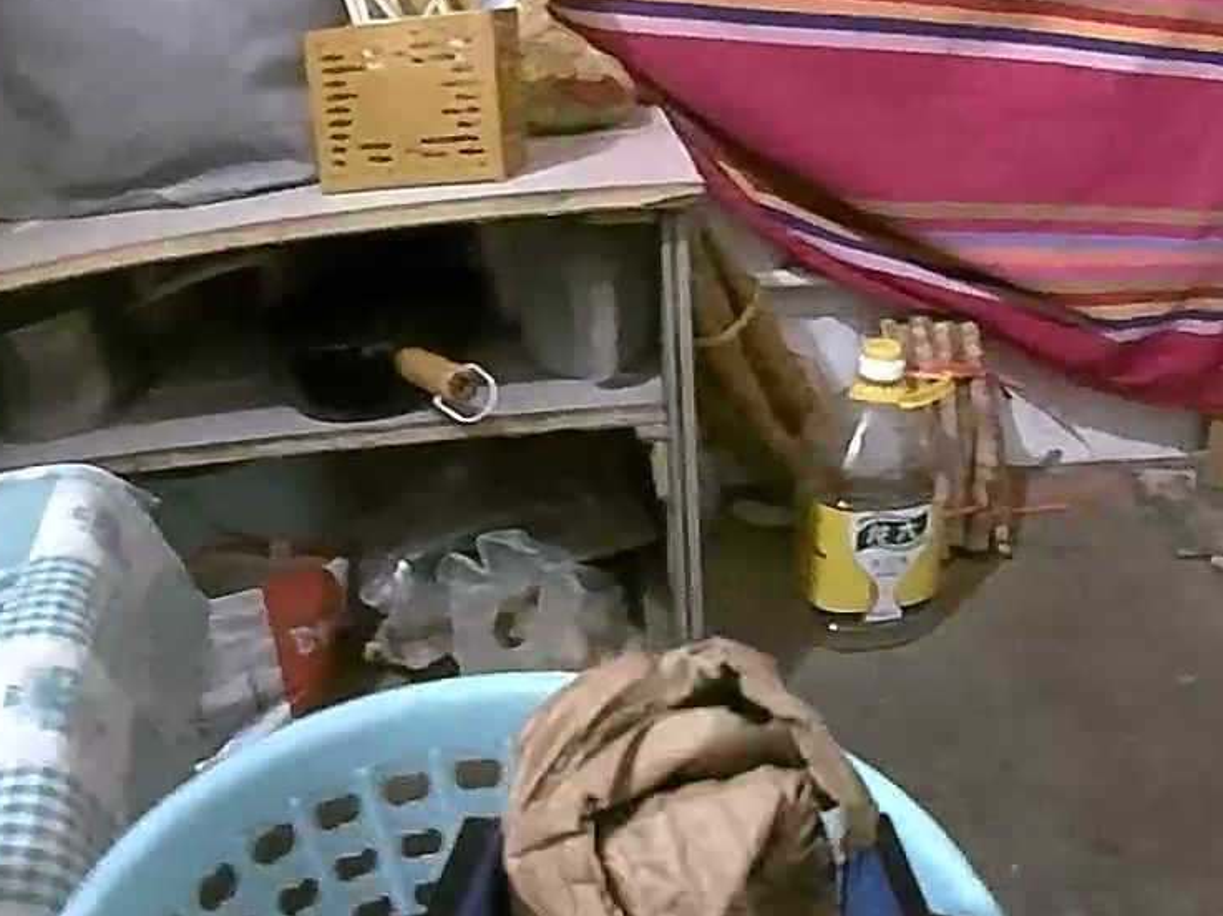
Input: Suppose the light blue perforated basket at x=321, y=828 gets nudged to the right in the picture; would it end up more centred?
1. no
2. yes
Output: 2. yes
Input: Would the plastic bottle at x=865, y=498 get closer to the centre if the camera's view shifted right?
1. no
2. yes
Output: 2. yes
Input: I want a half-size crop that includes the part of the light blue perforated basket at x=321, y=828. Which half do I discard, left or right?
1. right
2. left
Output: 1. right
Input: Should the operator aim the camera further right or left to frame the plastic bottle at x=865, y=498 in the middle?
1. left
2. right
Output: 2. right
